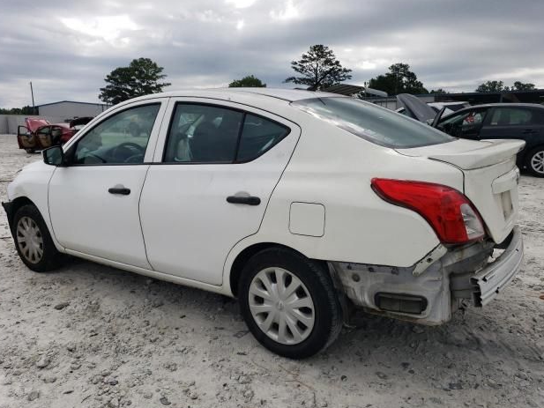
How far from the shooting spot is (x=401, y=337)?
3.03 metres

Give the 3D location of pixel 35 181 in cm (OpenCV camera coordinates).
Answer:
(-207, -20, 400)

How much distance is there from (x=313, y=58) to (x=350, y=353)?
257ft

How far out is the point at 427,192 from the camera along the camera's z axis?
85.3 inches

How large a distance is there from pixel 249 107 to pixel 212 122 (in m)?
0.31

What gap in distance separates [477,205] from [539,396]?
1076 mm

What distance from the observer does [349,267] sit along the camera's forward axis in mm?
2397

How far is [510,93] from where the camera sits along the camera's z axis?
38.4 m

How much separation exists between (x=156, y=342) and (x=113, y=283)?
1.21 m

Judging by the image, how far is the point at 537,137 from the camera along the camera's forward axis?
29.7ft

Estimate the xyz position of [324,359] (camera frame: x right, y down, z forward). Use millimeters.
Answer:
(320, 944, 2754)

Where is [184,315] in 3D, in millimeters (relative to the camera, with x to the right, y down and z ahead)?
(-647, 824, 3376)

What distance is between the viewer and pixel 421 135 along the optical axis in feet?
9.71

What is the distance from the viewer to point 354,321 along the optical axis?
3.12m

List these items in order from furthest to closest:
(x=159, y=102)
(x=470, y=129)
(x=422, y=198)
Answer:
(x=470, y=129) > (x=159, y=102) > (x=422, y=198)

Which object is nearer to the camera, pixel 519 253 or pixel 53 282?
pixel 519 253

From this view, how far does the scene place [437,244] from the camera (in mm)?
2152

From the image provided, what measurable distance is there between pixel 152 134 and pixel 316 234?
1531 millimetres

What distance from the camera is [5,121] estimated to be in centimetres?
4326

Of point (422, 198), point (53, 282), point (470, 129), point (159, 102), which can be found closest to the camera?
point (422, 198)

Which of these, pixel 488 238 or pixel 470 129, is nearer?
pixel 488 238

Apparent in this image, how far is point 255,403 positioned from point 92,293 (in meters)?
2.00

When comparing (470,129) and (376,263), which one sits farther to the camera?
(470,129)
